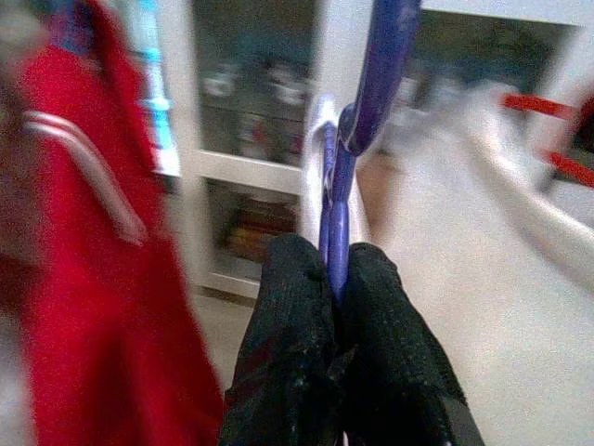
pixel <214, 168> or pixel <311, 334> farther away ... pixel <214, 168>
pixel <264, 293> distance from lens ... 7 cm
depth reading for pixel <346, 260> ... 8 cm
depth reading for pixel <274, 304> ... 7 cm
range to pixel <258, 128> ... 89 cm
